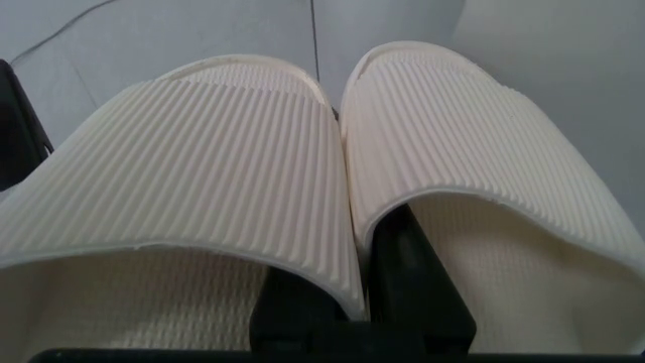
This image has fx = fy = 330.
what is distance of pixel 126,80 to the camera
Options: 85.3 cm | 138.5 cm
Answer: 85.3 cm
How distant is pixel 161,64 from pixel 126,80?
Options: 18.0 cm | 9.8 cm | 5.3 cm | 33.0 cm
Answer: 9.8 cm
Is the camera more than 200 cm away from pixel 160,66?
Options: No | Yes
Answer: No
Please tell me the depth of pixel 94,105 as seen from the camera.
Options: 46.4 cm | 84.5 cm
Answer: 84.5 cm
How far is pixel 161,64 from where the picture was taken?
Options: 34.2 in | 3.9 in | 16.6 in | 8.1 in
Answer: 34.2 in
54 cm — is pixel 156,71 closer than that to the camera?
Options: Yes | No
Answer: No
